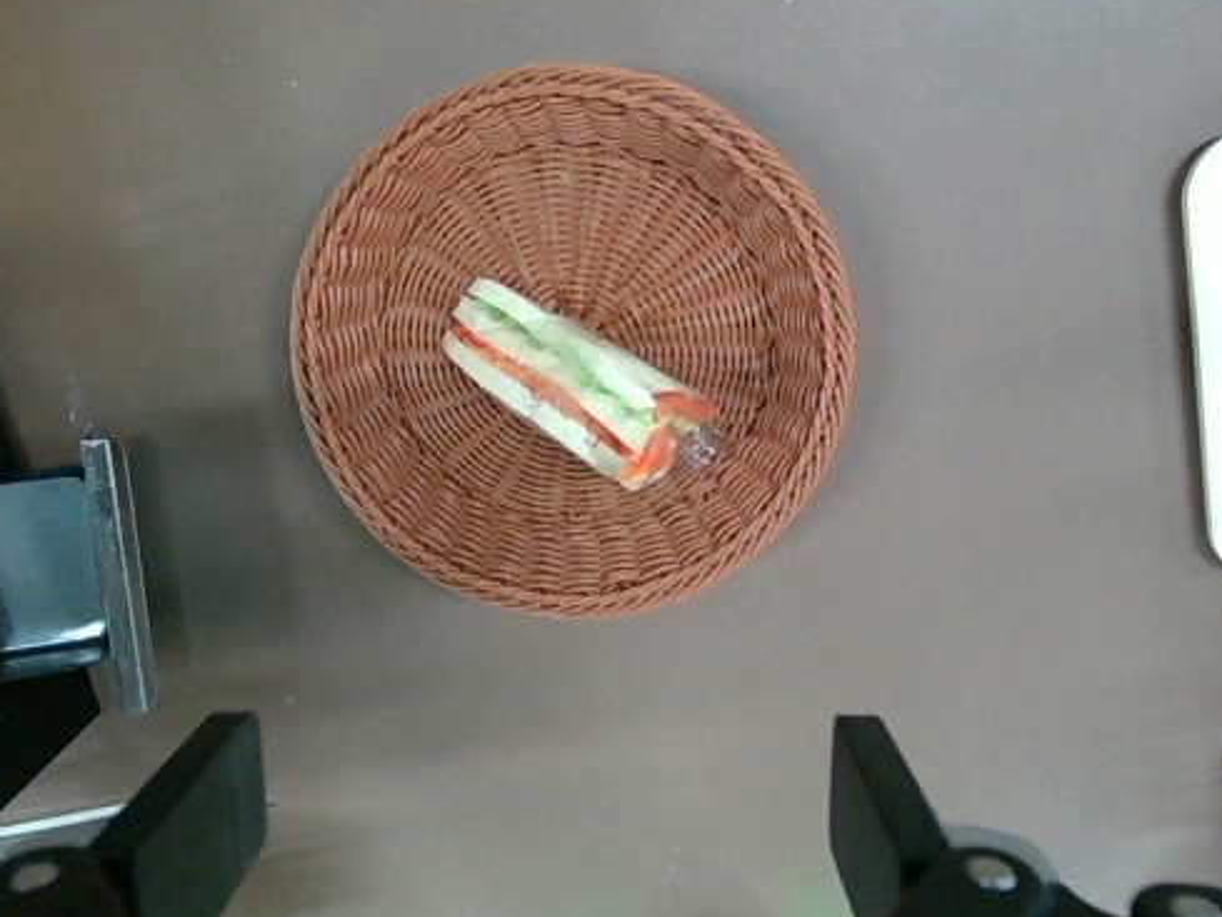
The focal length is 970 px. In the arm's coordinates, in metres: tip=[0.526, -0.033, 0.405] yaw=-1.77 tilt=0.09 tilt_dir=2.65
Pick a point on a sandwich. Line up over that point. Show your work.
Sandwich: pixel (568, 383)
Spot straight below the gripper: (611, 374)
Offset right in the picture ≈ -0.021 m
Offset up in the picture ≈ -0.005 m
Picture right, in the arm's axes = (cos(yaw), sin(yaw)) = (cos(-1.77), sin(-1.77)) = (-0.198, -0.980)
Picture up, in the arm's axes = (-sin(yaw), cos(yaw)) = (0.980, -0.198)
Move = offset right · picture right + offset up · picture up = -0.021 · (-0.198, -0.980) + (-0.005) · (0.980, -0.198) = (-0.001, 0.022) m
Target = tip + move = (0.526, -0.033) + (-0.001, 0.022) = (0.525, -0.011) m
Length of the move = √((-0.001)² + 0.022²) = 0.022 m
Lined up before the move (within 0.02 m)? 0.022 ≥ 0.02, so no
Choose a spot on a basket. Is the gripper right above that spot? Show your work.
Basket: pixel (381, 480)
Spot straight below the gripper: (611, 374)
Offset right in the picture ≈ -0.131 m
Offset up in the picture ≈ -0.072 m
Picture right, in the arm's axes = (cos(yaw), sin(yaw)) = (cos(-1.77), sin(-1.77)) = (-0.198, -0.980)
Picture up, in the arm's axes = (-sin(yaw), cos(yaw)) = (0.980, -0.198)
Move = offset right · picture right + offset up · picture up = -0.131 · (-0.198, -0.980) + (-0.072) · (0.980, -0.198) = (-0.045, 0.143) m
Target = tip + move = (0.526, -0.033) + (-0.045, 0.143) = (0.481, 0.110) m
Length of the move = √((-0.045)² + 0.143²) = 0.150 m
Lined up (within 0.02 m)? 0.150 ≥ 0.02, so no
